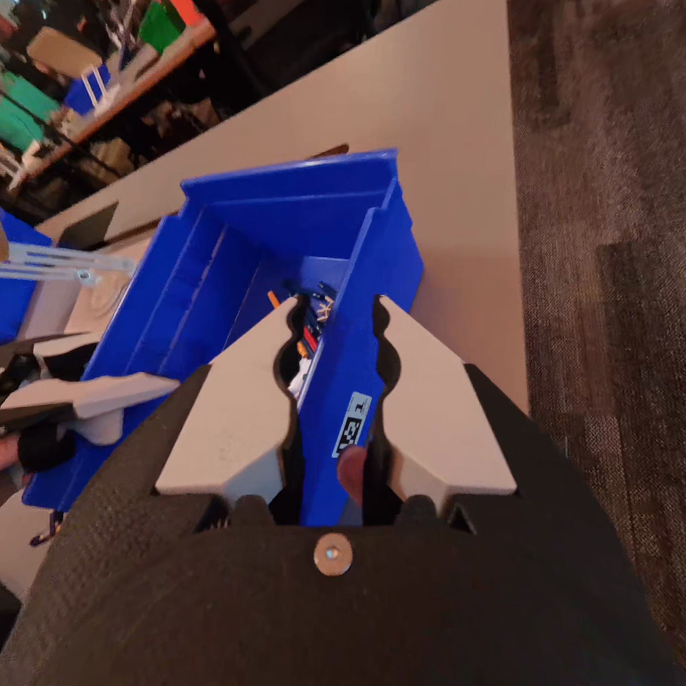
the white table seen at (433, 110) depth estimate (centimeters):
29.7
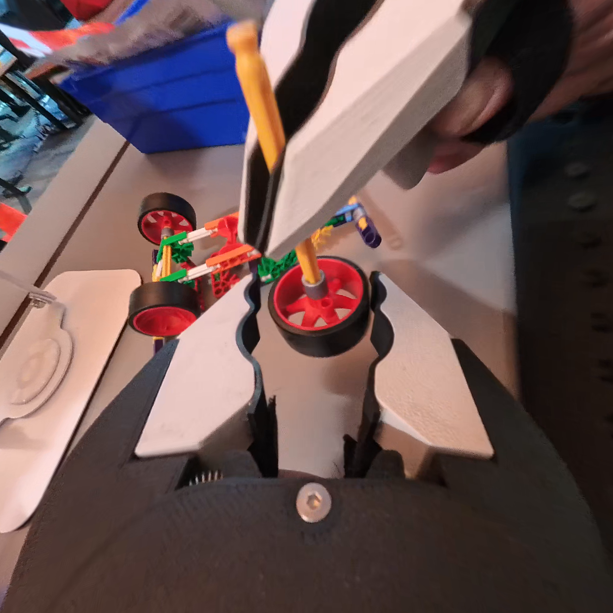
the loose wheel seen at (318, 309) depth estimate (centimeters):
11.2
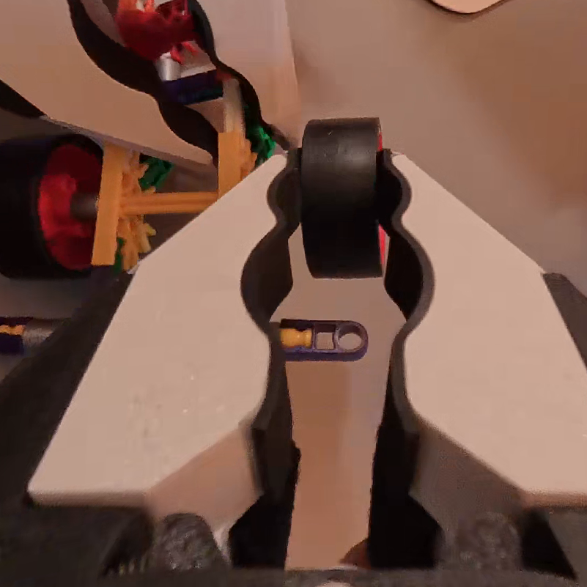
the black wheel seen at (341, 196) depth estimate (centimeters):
13.3
